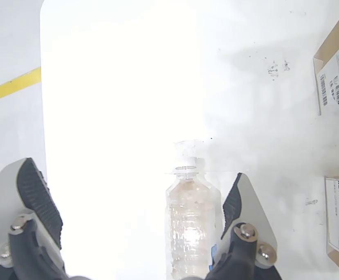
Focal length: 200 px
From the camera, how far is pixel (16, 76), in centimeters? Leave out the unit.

124.8

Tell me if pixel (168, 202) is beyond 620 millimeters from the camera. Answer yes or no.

no

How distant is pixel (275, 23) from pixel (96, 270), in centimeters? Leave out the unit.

46.1

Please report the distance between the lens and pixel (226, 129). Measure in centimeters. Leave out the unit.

27.9

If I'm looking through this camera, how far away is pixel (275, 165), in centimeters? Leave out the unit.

26.0

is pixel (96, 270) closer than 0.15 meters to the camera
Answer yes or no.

no

